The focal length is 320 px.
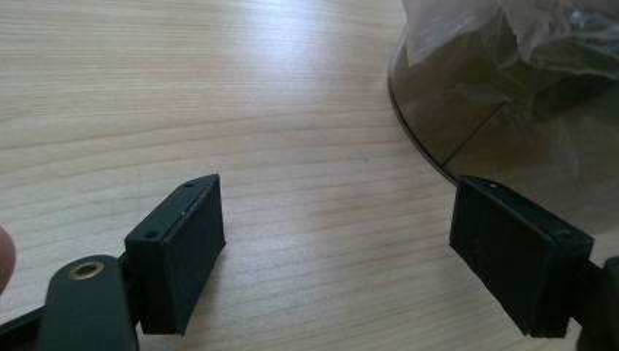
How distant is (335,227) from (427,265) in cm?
3.7

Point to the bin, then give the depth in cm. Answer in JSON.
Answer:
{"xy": [526, 110], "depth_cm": 10.2}

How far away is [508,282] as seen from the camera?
7.4 cm

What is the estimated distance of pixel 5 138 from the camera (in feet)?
0.371

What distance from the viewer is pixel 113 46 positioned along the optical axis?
0.474 feet

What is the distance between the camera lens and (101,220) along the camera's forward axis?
0.344 feet

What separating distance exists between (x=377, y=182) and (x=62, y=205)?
0.115 metres

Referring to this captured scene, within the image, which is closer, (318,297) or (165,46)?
(318,297)

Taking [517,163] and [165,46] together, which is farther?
[165,46]

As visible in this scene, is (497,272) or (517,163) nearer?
(497,272)

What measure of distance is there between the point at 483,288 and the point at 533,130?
59 millimetres

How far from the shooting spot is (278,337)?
97 mm

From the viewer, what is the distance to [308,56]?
0.541ft

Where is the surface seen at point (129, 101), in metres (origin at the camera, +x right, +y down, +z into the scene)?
(-0.075, -0.031, 0.131)

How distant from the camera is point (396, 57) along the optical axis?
0.519 feet

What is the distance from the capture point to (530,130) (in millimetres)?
106

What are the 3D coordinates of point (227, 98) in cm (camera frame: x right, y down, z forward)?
(-3.7, -3.4, 14.1)

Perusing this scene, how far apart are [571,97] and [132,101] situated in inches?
6.12
